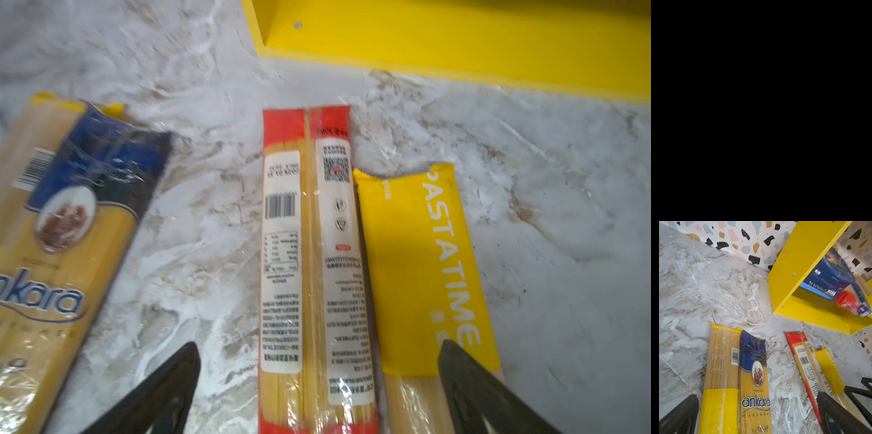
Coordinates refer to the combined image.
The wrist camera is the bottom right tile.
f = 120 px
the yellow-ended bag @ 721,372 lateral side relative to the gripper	left
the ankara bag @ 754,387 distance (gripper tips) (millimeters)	182
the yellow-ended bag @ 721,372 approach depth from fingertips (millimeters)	130
